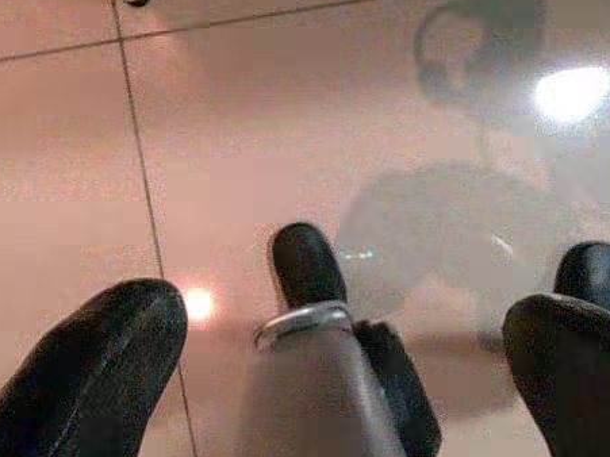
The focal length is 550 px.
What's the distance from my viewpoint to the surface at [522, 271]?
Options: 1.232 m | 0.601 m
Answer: 0.601 m
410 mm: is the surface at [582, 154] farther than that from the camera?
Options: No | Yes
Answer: Yes
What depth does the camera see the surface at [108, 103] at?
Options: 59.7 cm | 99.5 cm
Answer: 59.7 cm
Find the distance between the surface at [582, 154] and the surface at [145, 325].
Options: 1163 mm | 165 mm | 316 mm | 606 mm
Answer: 606 mm
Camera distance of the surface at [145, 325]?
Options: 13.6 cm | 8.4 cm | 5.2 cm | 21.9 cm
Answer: 8.4 cm
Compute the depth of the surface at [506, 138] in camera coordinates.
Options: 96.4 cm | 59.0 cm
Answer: 59.0 cm
